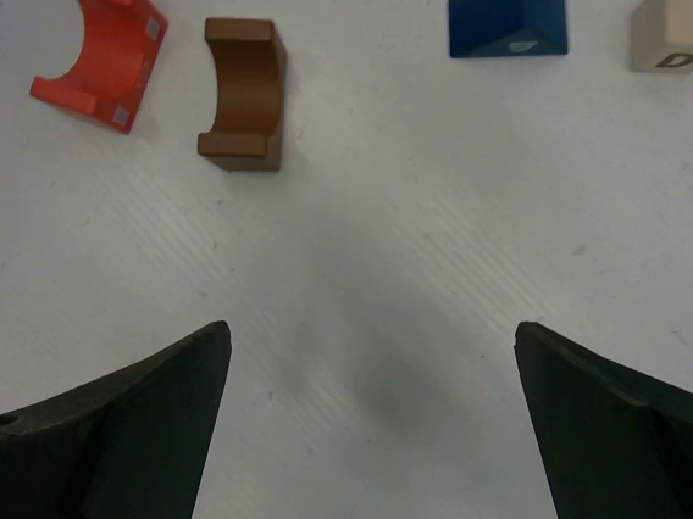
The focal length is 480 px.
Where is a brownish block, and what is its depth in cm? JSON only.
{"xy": [243, 141], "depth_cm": 20.1}
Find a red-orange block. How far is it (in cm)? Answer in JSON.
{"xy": [105, 84], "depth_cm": 21.6}
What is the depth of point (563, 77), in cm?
22.8
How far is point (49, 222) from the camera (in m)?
0.228
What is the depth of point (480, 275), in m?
0.226
